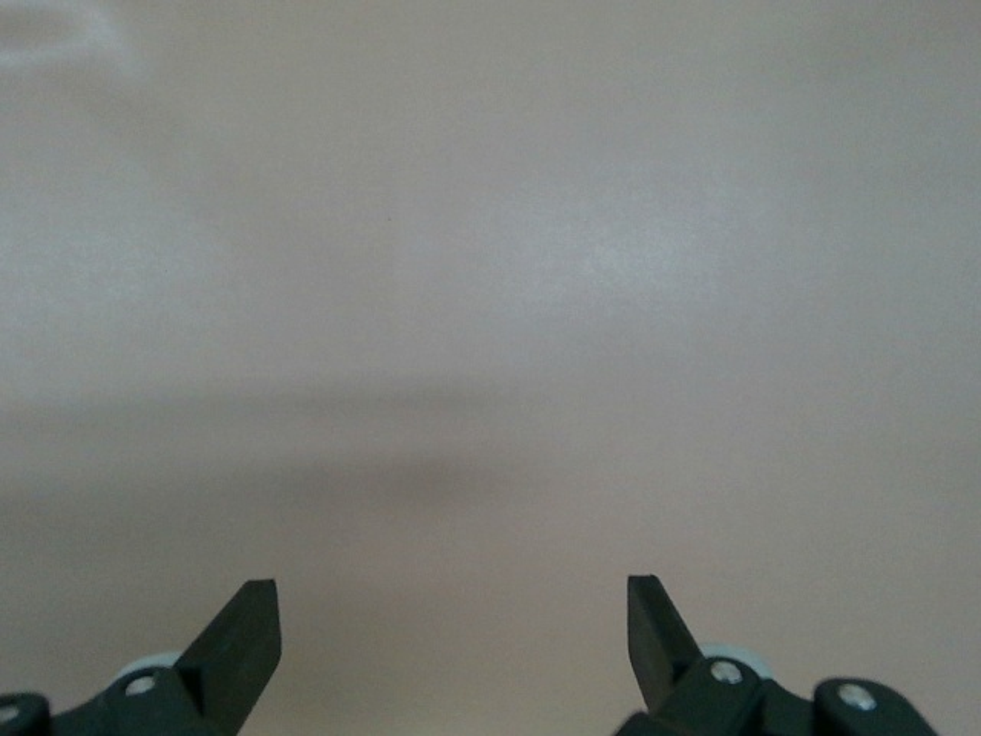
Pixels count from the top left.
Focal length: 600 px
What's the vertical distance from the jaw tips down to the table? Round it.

About 0.46m.

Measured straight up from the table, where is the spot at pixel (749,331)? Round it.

About 0.00m.

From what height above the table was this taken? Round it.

About 0.62m.

